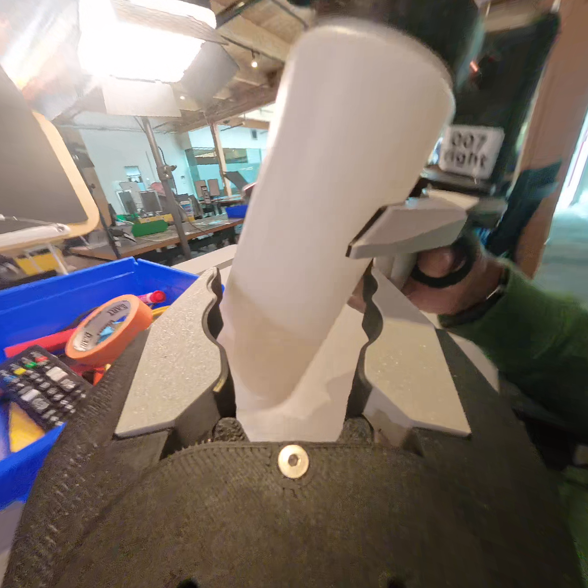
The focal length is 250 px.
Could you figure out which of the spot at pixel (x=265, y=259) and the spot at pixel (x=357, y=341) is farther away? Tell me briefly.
Looks like the spot at pixel (x=357, y=341).
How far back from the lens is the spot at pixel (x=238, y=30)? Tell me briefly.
The camera is 3898 millimeters from the spot at pixel (x=238, y=30).
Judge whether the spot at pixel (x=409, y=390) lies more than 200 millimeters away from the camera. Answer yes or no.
No
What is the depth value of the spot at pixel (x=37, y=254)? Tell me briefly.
Approximately 1453 millimeters.
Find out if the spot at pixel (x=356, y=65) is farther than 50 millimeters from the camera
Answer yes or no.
Yes
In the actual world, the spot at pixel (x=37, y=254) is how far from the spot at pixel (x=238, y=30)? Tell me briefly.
That's roughly 4647 millimeters.
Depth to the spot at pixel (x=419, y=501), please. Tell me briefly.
It's roughly 45 millimeters from the lens.
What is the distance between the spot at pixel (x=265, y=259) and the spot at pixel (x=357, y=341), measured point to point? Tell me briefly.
They're about 244 millimeters apart.
